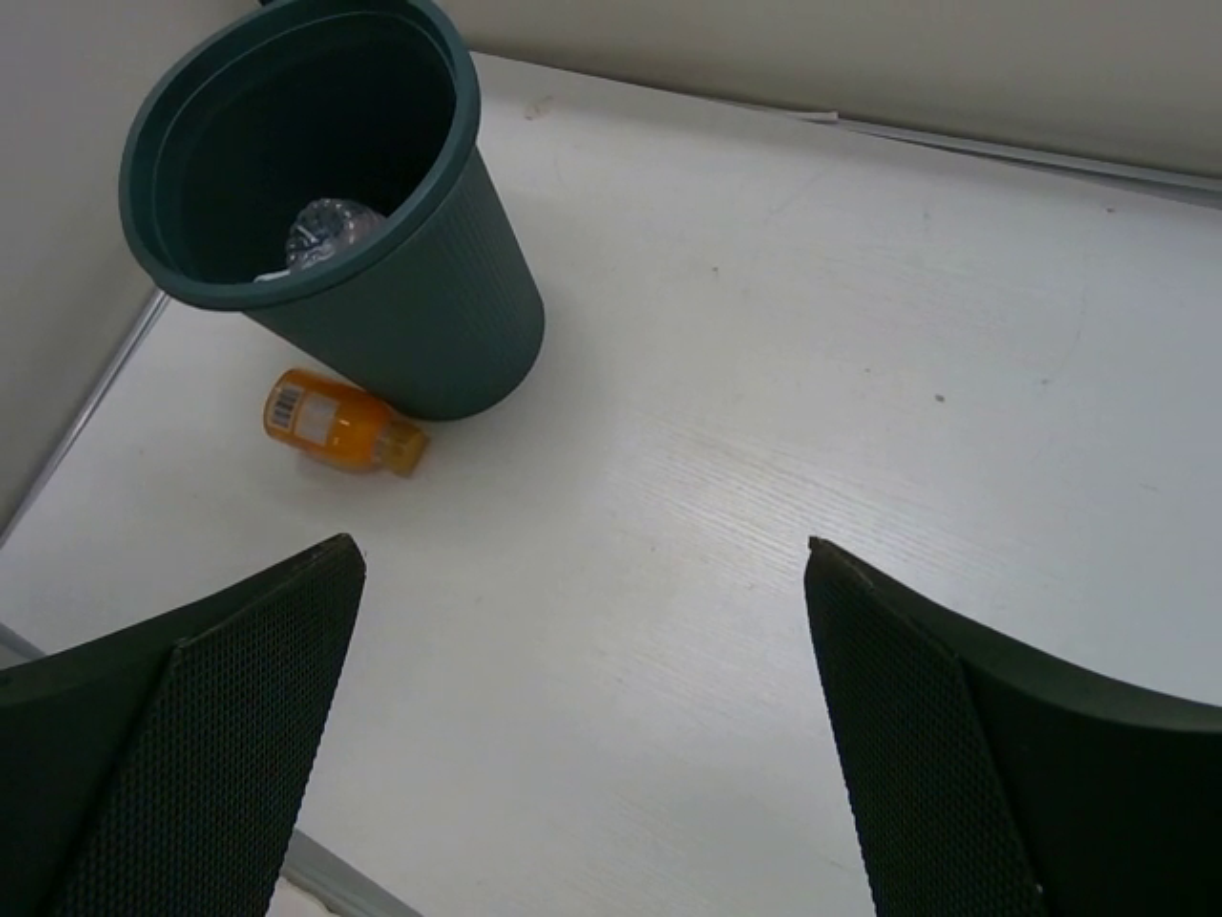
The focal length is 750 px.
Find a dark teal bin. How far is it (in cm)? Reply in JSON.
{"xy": [312, 100], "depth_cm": 52.5}
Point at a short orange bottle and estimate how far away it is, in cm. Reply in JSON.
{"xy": [319, 415], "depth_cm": 57.9}
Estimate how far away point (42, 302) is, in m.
0.719
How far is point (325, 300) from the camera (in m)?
0.412
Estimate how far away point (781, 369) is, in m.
0.581
